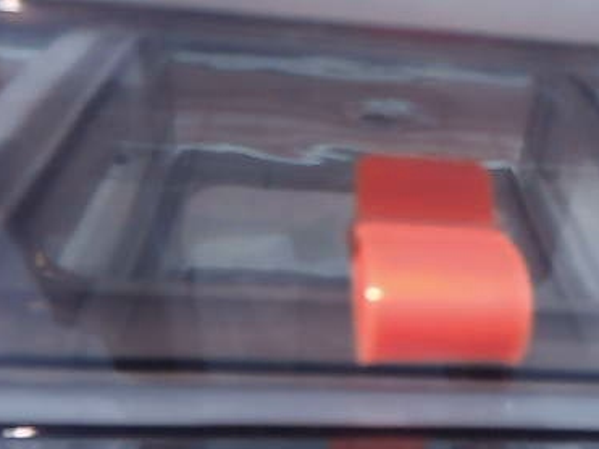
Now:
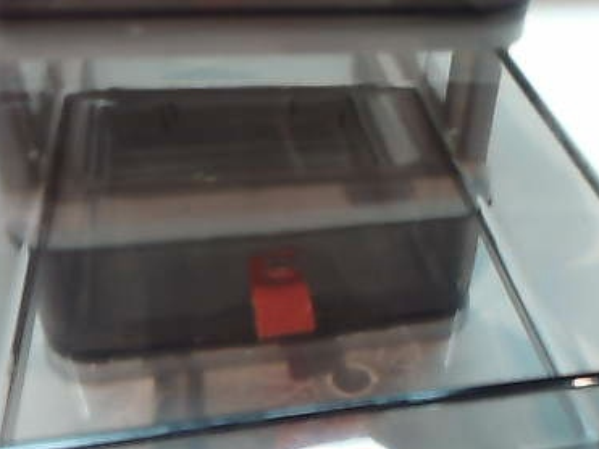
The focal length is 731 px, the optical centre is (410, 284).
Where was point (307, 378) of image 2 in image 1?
out of view
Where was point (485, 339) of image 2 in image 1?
out of view
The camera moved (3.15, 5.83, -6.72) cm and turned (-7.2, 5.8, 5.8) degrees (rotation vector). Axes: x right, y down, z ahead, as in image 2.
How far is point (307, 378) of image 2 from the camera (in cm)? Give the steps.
Match in image 1: out of view, so can't triangulate
Depth ≈ 22.4 cm
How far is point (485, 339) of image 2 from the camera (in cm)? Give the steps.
Match in image 1: out of view, so can't triangulate
Depth ≈ 24.5 cm
